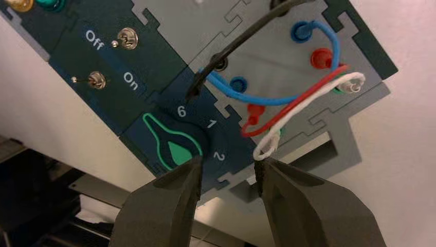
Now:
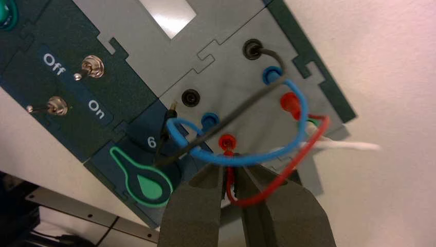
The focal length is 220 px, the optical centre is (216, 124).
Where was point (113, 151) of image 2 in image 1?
[146, 117]
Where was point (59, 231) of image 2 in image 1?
[97, 219]
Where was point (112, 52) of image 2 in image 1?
[145, 22]
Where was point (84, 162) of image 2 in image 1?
[119, 135]
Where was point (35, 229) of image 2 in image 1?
[76, 215]
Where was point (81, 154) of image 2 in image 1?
[117, 126]
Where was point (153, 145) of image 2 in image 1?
[183, 114]
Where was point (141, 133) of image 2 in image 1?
[172, 102]
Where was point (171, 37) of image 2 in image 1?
[199, 1]
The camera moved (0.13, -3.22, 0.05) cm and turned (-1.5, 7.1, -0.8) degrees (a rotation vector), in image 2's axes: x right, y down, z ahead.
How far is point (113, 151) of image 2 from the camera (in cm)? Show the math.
In image 1: (146, 117)
Lens distortion: small
With the camera's turn undone = (146, 117) rotated by (1.5, -7.1, 0.8) degrees = (115, 110)
Parallax in y = 110 − 151 = -41 px
Pixels from centre = 110 − 124 = -14 px
Depth = (focal length × move down − pixels from centre × move ahead) ÷ parallax = (220 × (-3.22) − (-14) × 0.05) ÷ (-41) = (-708.4 − (-0.7)) ÷ (-41) = -707.7 ÷ (-41) = 17.3 cm
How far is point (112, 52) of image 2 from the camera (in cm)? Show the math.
In image 1: (145, 22)
Lens distortion: small
With the camera's turn undone = (145, 22) rotated by (1.5, -7.1, 0.8) degrees = (114, 8)
Parallax in y = 8 − 52 = -44 px
Pixels from centre = 8 − 124 = -116 px
Depth = (focal length × move down − pixels from centre × move ahead) ÷ parallax = (220 × (-3.22) − (-116) × 0.05) ÷ (-44) = (-708.4 − (-5.8)) ÷ (-44) = -702.6 ÷ (-44) = 16.0 cm
